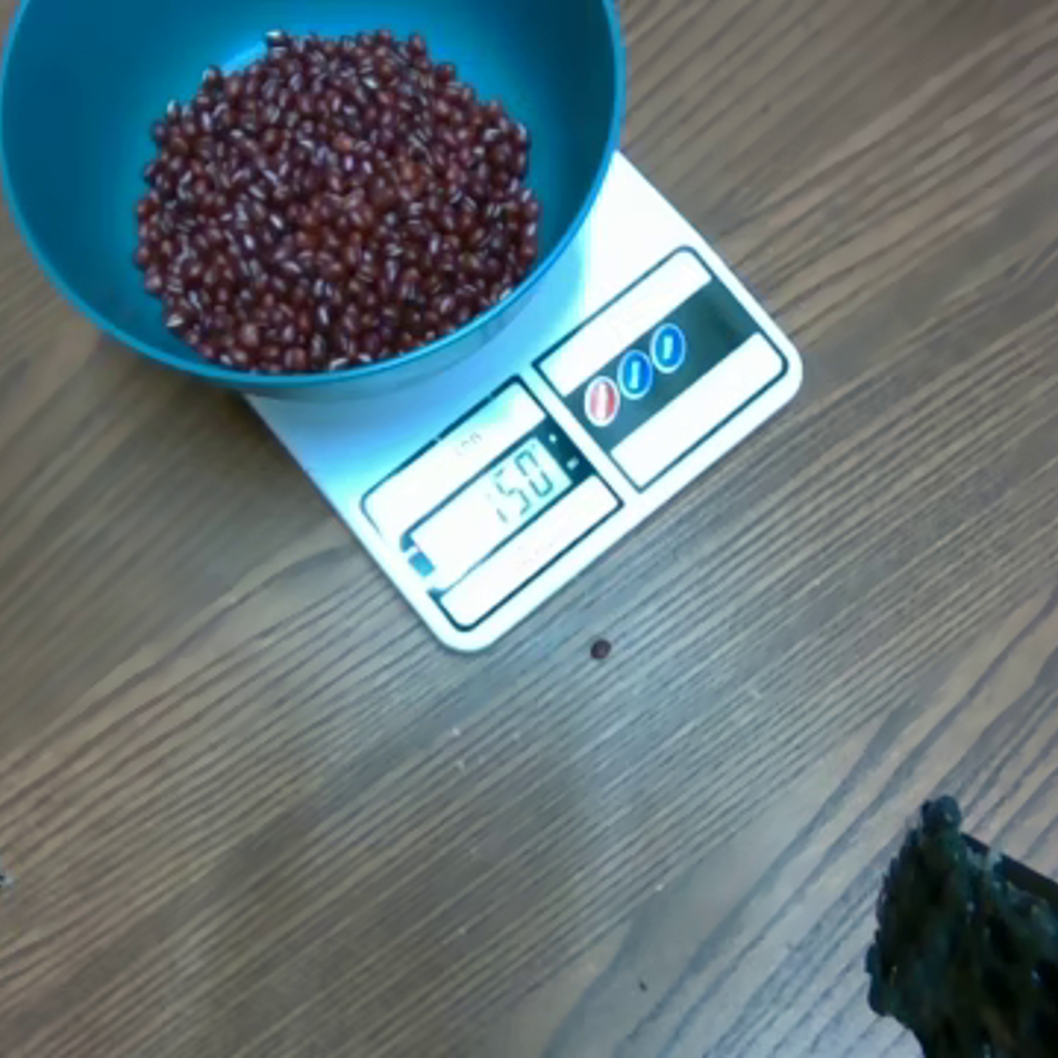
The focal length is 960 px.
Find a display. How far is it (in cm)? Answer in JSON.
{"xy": [518, 486], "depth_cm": 31.0}
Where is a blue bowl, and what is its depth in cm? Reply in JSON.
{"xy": [107, 57], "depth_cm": 28.9}
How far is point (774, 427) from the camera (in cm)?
32.6
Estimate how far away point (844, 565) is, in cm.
31.5
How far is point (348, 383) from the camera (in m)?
0.243
